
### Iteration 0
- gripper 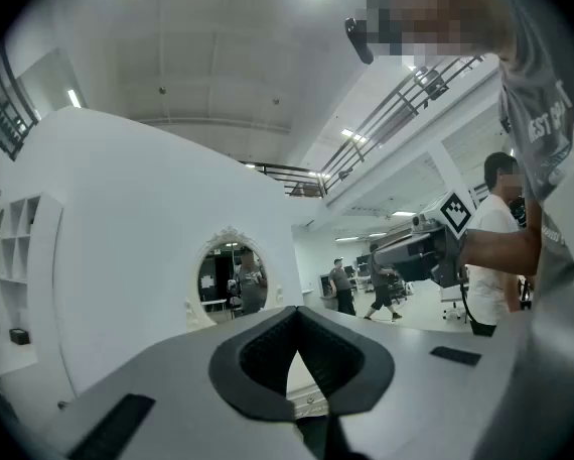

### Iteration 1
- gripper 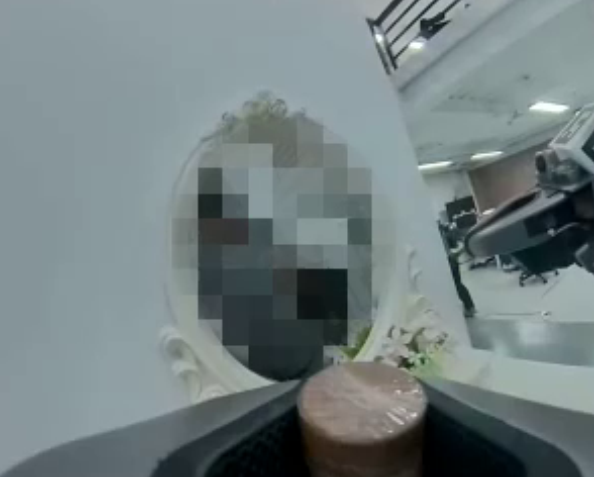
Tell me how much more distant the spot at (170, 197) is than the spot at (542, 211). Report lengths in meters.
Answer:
0.36 metres.
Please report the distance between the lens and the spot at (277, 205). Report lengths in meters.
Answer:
0.68 metres.
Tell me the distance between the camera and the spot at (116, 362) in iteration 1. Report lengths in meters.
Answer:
0.51 metres.
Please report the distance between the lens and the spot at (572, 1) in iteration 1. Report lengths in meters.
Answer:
1.23 metres.
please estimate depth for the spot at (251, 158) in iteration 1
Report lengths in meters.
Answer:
0.66 metres.
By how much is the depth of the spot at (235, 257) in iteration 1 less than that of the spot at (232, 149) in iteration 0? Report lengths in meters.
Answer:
4.23 metres.
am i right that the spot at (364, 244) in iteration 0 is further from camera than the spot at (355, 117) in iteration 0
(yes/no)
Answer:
Yes.
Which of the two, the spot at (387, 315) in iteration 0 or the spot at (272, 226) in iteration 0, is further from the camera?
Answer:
The spot at (387, 315) in iteration 0.
